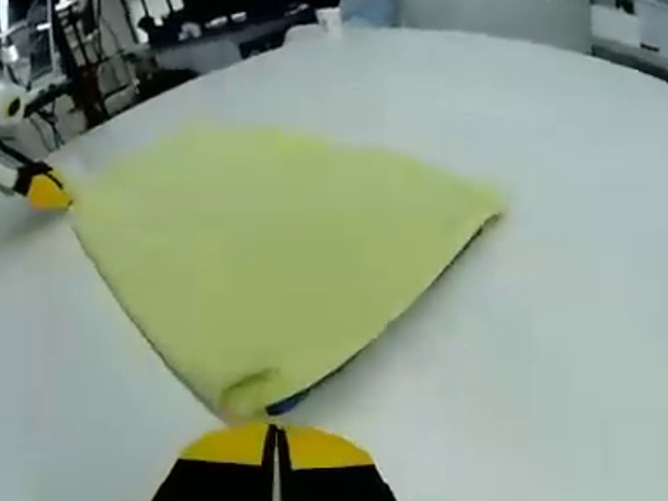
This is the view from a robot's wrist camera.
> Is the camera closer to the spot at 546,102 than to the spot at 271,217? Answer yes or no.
No
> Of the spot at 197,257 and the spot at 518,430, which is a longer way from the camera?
The spot at 197,257
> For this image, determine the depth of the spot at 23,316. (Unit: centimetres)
~20 cm
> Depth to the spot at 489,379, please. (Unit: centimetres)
~14 cm
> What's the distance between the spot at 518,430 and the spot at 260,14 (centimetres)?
~292 cm
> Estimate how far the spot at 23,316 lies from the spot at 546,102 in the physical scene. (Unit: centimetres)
~59 cm
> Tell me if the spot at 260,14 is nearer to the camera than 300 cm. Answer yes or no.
Yes
